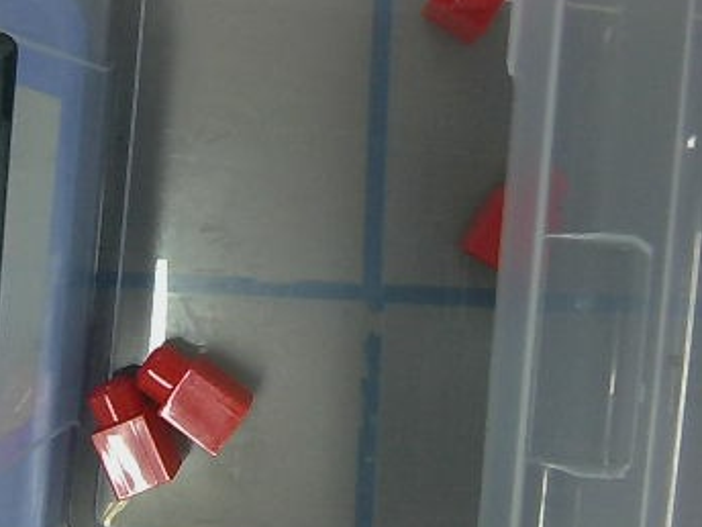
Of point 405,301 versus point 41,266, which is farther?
point 405,301

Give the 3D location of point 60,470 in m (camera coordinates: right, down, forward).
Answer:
(-0.154, 0.110, 0.489)

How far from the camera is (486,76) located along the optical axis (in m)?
0.50

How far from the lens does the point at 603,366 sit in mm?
515

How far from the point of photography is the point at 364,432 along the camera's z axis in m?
0.51

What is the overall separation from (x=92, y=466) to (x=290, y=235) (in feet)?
0.54

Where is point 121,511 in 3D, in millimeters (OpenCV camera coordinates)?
(-124, 134, 504)

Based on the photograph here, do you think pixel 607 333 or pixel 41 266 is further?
pixel 607 333

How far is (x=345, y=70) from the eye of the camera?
1.628 feet

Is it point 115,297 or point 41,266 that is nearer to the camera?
point 41,266

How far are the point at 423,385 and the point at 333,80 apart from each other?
0.17 meters

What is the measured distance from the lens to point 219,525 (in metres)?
0.51

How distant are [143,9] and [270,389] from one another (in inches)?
8.33

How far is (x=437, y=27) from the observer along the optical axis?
49.7 centimetres

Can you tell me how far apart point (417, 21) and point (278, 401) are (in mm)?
213

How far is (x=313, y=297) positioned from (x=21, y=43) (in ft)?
0.68

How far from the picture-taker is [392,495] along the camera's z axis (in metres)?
0.51

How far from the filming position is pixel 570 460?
518mm

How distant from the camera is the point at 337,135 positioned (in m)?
0.50

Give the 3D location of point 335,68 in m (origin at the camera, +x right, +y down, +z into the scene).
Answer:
(-0.008, -0.102, 0.496)

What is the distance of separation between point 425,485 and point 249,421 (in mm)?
100
